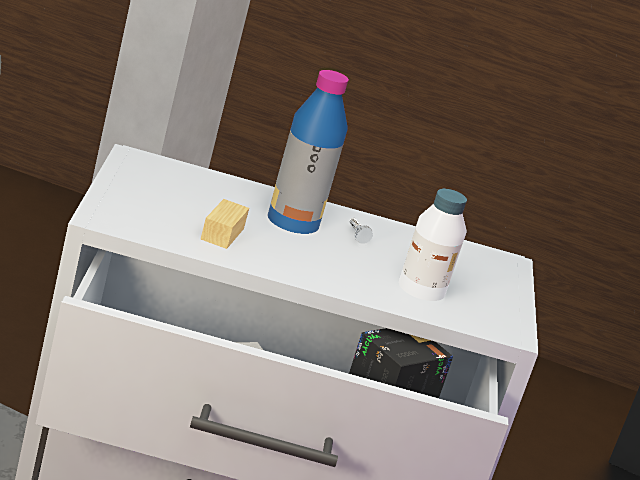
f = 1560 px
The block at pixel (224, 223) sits 1.5 meters from the camera.
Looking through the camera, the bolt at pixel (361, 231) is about 1.6 meters away.
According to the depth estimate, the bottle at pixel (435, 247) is 1.5 meters from the camera.
